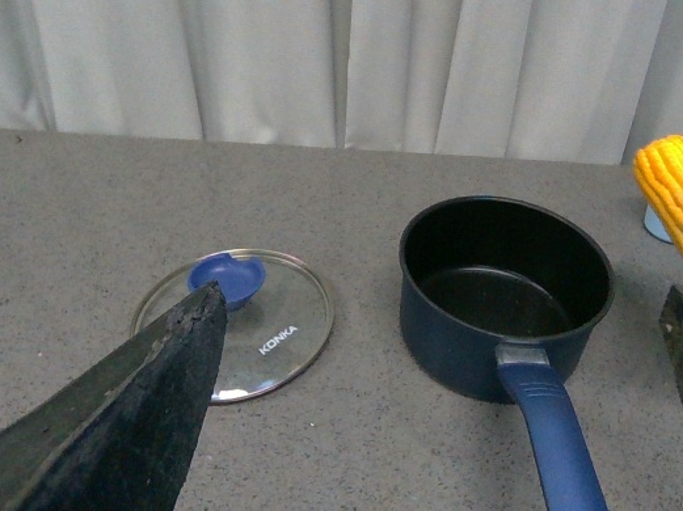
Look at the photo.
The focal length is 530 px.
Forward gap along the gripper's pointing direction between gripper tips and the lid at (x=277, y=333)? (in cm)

About 25.4 cm, forward only.

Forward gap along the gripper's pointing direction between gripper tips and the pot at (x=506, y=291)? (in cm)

About 31.4 cm, forward only.

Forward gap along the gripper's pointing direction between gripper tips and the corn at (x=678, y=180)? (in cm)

About 22.0 cm, forward only.

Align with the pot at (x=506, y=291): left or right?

Right, no doubt.

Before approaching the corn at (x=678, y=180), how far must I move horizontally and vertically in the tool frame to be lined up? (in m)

It's 0.176 m right and 0.087 m down in the gripper's frame.

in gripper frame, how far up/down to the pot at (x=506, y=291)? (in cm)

For the arm to point straight at the pot at (x=506, y=291), its up/down shift in gripper coordinates is 25.6 cm down.

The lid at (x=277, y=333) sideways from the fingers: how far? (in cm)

10.8 cm left or so.

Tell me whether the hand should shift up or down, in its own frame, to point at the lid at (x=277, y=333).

To aim directly at the lid at (x=277, y=333), the end effector must shift, in its own frame, down.

